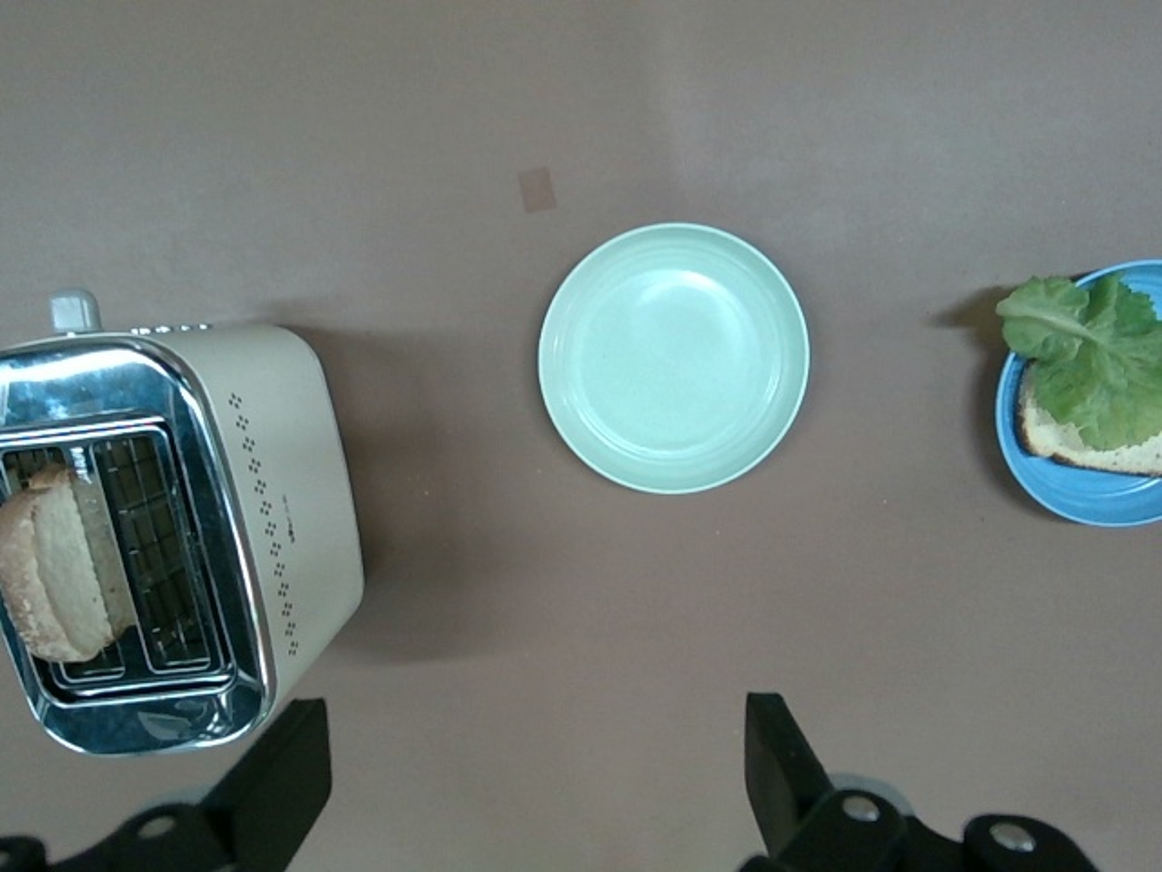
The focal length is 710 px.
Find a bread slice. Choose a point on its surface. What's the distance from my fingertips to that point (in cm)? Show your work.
Where the fingertips would meet: pixel (542, 710), depth ≈ 16.4 cm
Bread slice: pixel (53, 564), depth ≈ 35.9 cm
Ahead = object depth − fingertip depth = 35.9 − 16.4 = 19.5 cm
Right of the fingertips ≈ -26.5 cm
Down from the fingertips ≈ 0.0 cm
Straight-line distance = √(ahead² + right² + down²) = √(19.5² + (-26.5)² + 0.0²) = 32.9 cm
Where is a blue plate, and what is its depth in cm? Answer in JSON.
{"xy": [1090, 500], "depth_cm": 54.1}
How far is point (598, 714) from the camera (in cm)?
60.7
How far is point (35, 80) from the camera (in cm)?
51.6
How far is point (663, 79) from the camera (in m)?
0.51
